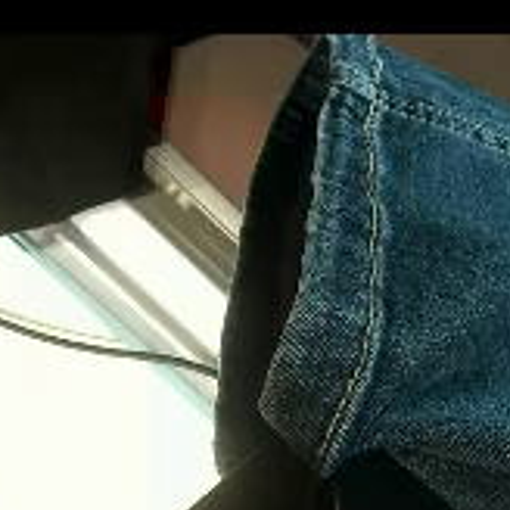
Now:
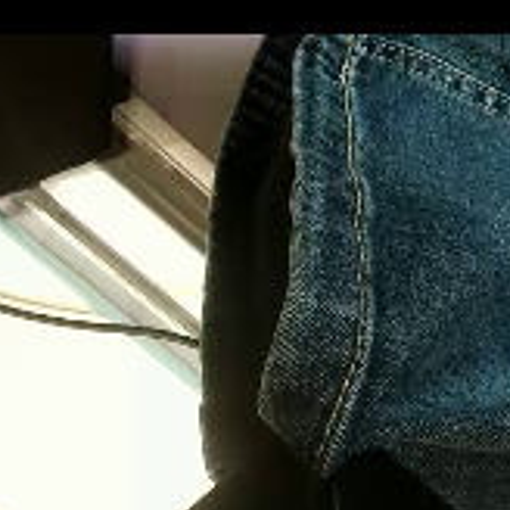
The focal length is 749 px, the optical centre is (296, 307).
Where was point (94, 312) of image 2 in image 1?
[116, 340]
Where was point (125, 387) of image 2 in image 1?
[141, 414]
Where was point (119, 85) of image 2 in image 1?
[151, 131]
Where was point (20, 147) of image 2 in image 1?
[56, 184]
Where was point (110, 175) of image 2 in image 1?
[138, 213]
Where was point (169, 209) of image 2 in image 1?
[192, 249]
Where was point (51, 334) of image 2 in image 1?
[73, 360]
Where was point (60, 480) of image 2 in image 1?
[72, 502]
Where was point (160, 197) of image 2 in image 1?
[184, 236]
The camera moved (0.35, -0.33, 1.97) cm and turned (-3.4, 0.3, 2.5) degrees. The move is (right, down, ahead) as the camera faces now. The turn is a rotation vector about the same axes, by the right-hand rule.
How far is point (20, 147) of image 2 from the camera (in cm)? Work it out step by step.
Same point in image 1: (56, 184)
Lens distortion: small
Corrected for the turn = (56, 184) rotated by (3.4, -0.3, -2.5) degrees = (43, 148)
Parallax in x = 43 − 20 = 23 px
Pixels from centre = 43 − 296 = -253 px
Depth = (focal length × move right − pixels from centre × move ahead) / parallax = (749 × 0.35 − (-253) × 1.97) / 23 = (262.15 − (-498.41)) / 23 = 760.56 / 23 = 33.1 cm
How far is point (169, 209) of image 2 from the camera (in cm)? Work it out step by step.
Same point in image 1: (192, 249)
Lens distortion: small
Corrected for the turn = (192, 249) rotated by (3.4, -0.3, -2.5) degrees = (184, 209)
Parallax in x = 184 − 169 = 15 px
Pixels from centre = 184 − 296 = -112 px
Depth = (focal length × move right − pixels from centre × move ahead) / parallax = (749 × 0.35 − (-112) × 1.97) / 15 = (262.15 − (-220.64)) / 15 = 482.79 / 15 = 32.2 cm
